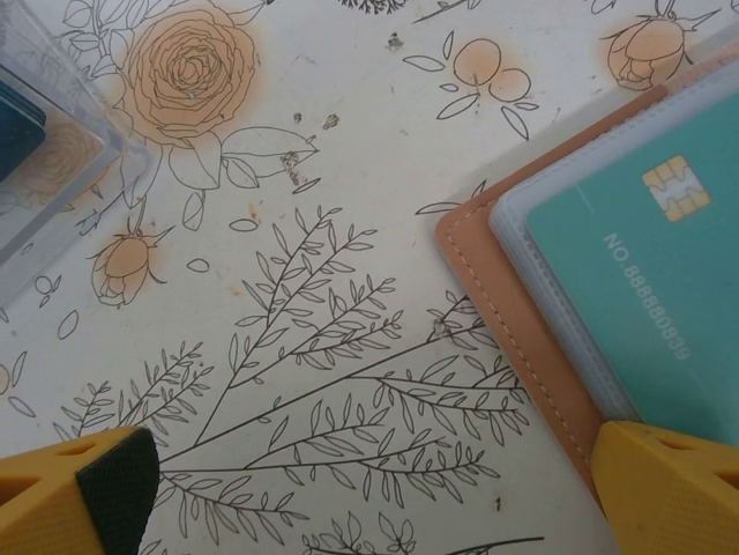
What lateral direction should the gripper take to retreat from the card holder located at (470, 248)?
left
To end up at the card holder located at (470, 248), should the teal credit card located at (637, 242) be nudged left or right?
left
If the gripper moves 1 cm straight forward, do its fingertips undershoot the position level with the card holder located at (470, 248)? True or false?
true
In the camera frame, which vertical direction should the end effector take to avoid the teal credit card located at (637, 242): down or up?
down
